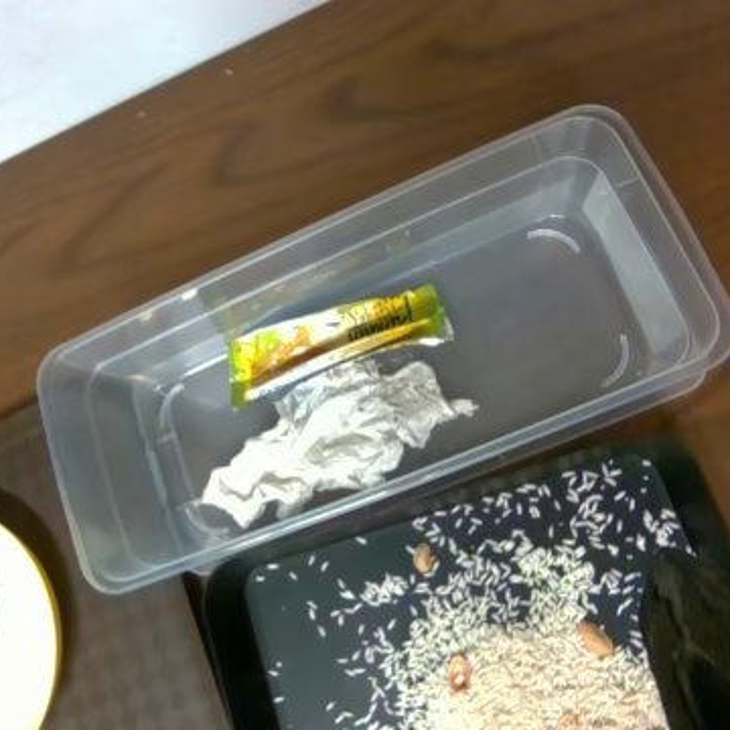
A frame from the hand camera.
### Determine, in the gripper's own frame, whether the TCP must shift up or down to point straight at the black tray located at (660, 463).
For pointing at the black tray located at (660, 463), the required vertical shift in the gripper's own frame is down.

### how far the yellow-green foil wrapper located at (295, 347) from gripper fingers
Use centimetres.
Looks like 30.3 centimetres.

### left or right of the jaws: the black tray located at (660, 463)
My answer: right.

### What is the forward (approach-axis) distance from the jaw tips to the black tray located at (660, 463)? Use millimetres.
Approx. 229 millimetres.

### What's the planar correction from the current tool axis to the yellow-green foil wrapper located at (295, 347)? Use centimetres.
Move 1.0 centimetres to the left and 8.5 centimetres down.

